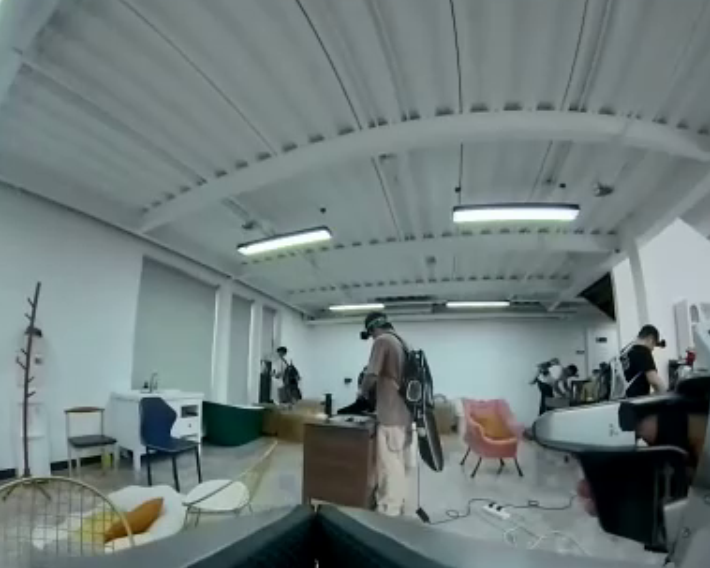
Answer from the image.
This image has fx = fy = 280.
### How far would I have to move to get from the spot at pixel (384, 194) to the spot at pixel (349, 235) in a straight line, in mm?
I get 920 mm.

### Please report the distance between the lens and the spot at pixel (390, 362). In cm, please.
Around 193.6 cm.

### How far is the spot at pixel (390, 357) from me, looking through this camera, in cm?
The camera is 194.5 cm from the spot at pixel (390, 357).

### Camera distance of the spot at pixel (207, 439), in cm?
About 316.8 cm from the camera.

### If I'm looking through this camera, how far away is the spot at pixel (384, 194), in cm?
292.2 cm, roughly.

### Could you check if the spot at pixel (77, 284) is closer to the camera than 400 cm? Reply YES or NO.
YES

